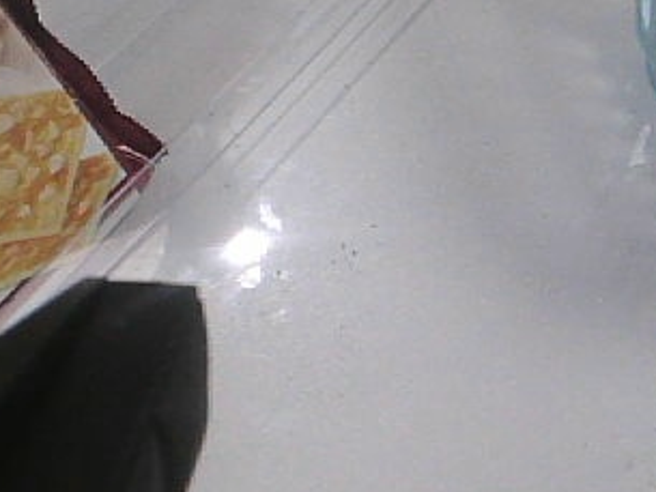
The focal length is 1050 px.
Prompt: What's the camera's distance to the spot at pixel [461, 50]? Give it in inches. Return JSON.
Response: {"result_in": 18.3}

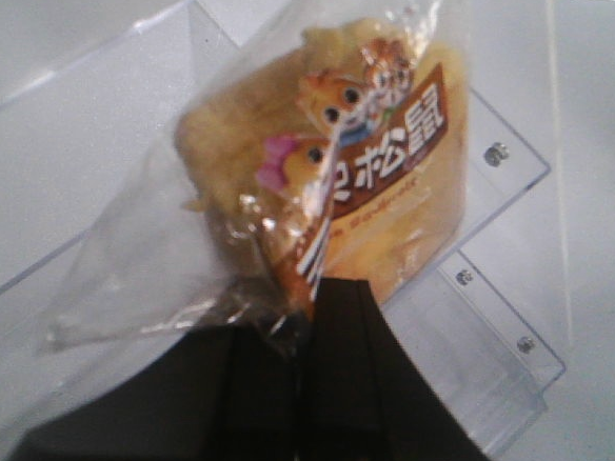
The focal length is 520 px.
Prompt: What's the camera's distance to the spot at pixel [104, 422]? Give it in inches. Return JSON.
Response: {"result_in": 2.7}

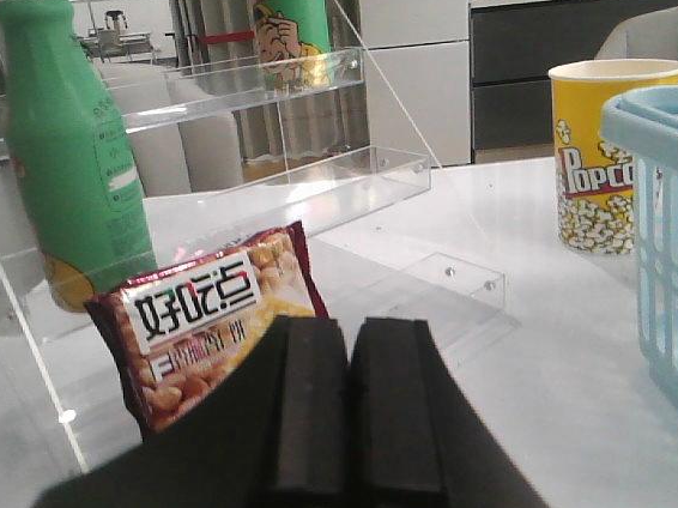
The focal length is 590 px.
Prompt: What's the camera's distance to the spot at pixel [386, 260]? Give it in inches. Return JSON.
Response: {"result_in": 25.3}

